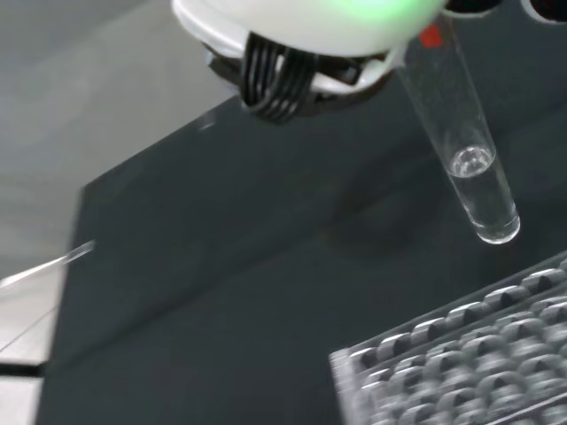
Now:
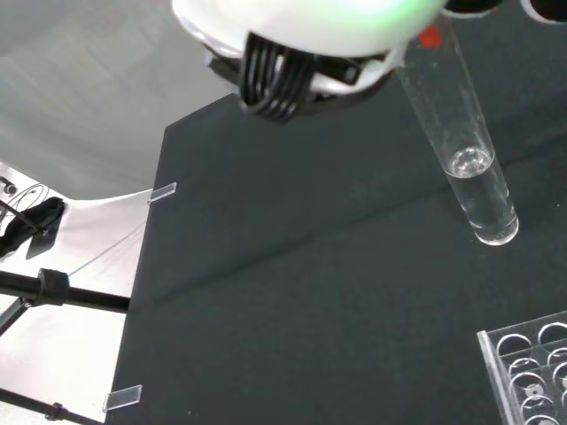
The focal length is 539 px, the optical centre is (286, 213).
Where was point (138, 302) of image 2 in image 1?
[54, 364]
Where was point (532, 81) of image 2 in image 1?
[399, 125]
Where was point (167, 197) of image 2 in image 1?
[85, 255]
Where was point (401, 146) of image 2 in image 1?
[294, 190]
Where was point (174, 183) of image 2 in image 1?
[93, 241]
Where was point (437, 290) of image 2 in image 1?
[324, 321]
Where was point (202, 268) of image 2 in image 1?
[115, 323]
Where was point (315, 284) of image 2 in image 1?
[220, 327]
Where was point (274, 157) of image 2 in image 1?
[182, 209]
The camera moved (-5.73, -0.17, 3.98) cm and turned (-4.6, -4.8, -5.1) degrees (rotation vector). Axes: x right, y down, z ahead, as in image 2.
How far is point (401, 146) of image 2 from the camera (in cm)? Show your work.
In image 1: (294, 190)
Lens distortion: small
With the camera's turn undone = (294, 190) rotated by (4.6, 4.8, 5.1) degrees = (343, 149)
Shift in x = 343 - 401 = -58 px
Pixels from centre = 343 - 286 = 57 px
Depth = (focal length * move right - pixels from centre * move ahead) / shift = (539 * (-5.73) - 57 * 3.98) / (-58) = (-3088.47 - 226.86) / (-58) = -3315.33 / (-58) = 57.2 cm
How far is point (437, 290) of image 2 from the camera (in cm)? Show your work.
In image 1: (324, 321)
Lens distortion: small
With the camera's turn undone = (324, 321) rotated by (4.6, 4.8, 5.1) degrees = (361, 282)
Shift in x = 361 - 437 = -76 px
Pixels from centre = 361 - 286 = 75 px
Depth = (focal length * move right - pixels from centre * move ahead) / shift = (539 * (-5.73) - 75 * 3.98) / (-76) = (-3088.47 - 298.5) / (-76) = -3386.97 / (-76) = 44.6 cm
